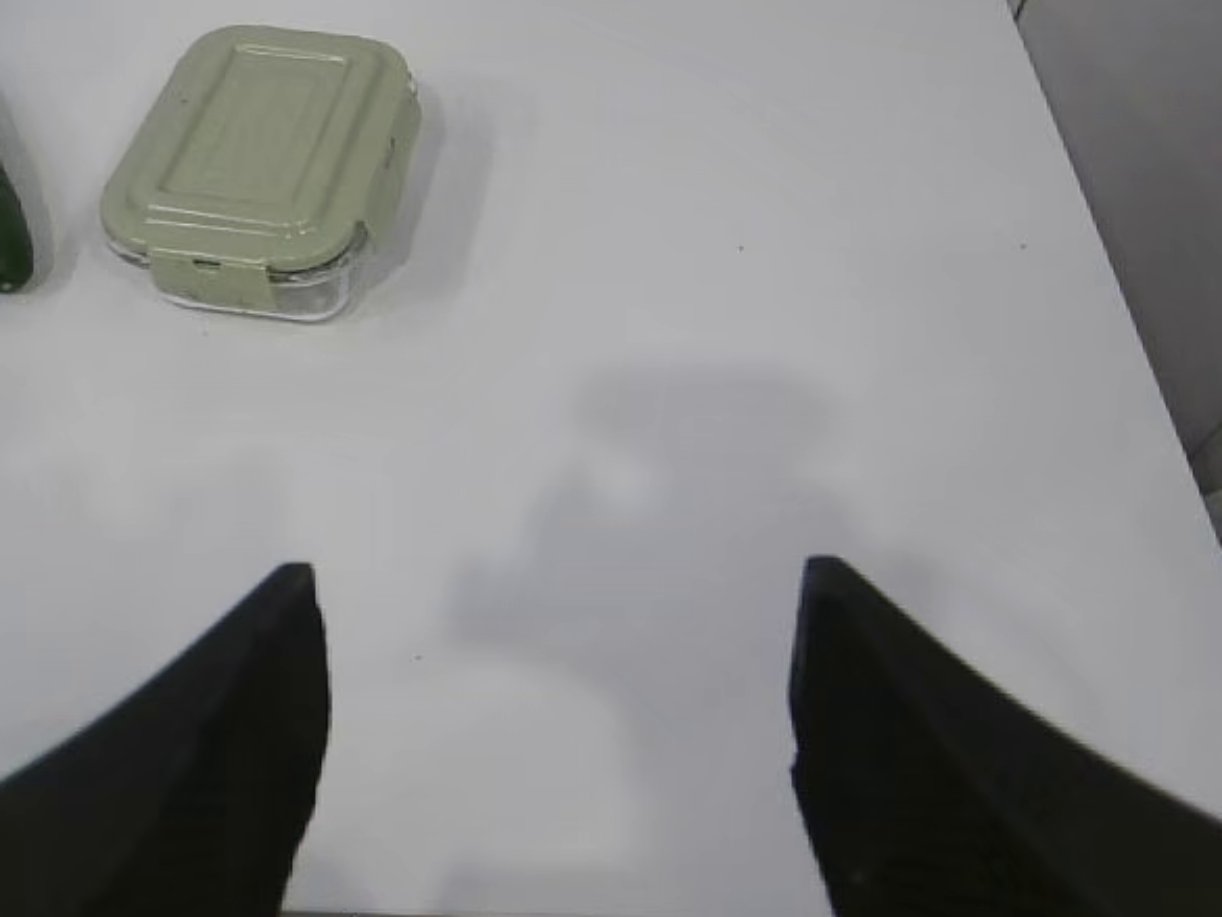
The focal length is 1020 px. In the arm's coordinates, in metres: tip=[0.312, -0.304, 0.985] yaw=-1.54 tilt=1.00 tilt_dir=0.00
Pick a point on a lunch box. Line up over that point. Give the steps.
Lunch box: pixel (264, 166)
Spot straight below the gripper: (510, 903)
Error right in the image ≈ -0.100 m
Error up in the image ≈ 0.260 m
Image right, in the arm's axes = (cos(yaw), sin(yaw)) = (cos(-1.54), sin(-1.54)) = (0.031, -1.000)
Image up, in the arm's axes = (-sin(yaw), cos(yaw)) = (1.000, 0.031)
Move = error right * image right + error up * image up = -0.100 * (0.031, -1.000) + 0.260 * (1.000, 0.031) = (0.257, 0.108) m
New position = tip + move = (0.312, -0.304) + (0.257, 0.108) = (0.569, -0.196) m
Length of the move = sqrt(0.257^2 + 0.108^2) = 0.279 m
Lined up before the move (within 0.02 m)? 0.279 >= 0.02, so no
